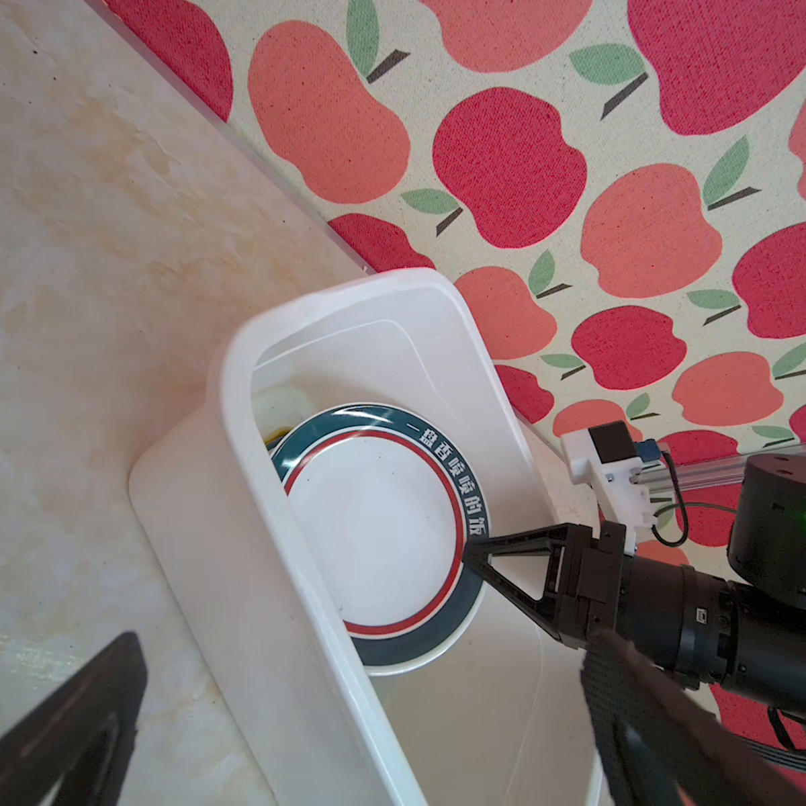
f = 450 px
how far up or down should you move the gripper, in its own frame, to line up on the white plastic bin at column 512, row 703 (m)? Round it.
0.27 meters down.

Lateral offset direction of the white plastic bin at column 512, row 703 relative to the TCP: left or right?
Right.

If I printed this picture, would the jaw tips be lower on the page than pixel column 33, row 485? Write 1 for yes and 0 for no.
1.

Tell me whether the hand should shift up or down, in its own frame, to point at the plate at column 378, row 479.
Down.

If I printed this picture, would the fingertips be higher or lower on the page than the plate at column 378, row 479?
Lower.

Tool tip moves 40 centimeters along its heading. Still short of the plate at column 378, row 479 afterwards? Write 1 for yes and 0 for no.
0

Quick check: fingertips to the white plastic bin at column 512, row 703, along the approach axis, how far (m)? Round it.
Approximately 0.15 meters.

